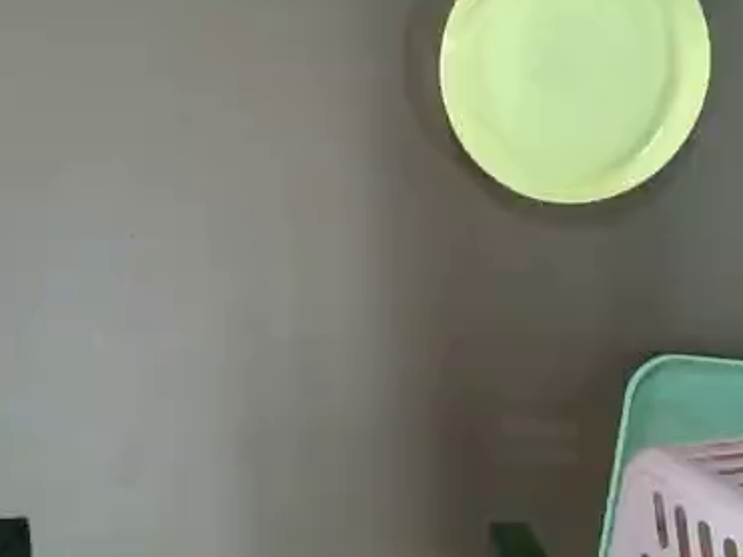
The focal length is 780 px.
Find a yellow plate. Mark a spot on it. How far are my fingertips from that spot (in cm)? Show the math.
Where the fingertips would meet: pixel (264, 533), depth ≈ 15.6 cm
Yellow plate: pixel (575, 49), depth ≈ 53.8 cm
Ahead = object depth - fingertip depth = 53.8 - 15.6 = 38.2 cm
Right of the fingertips ≈ 19.6 cm
Down from the fingertips ≈ -21.2 cm
Total distance = sqrt(ahead^2 + right^2 + down^2) = sqrt(38.2^2 + 19.6^2 + (-21.2)^2) = 47.9 cm
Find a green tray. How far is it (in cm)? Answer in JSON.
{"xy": [683, 399], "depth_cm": 57.1}
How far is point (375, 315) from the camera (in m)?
0.56
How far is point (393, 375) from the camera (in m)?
0.57
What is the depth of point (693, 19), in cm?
52.7
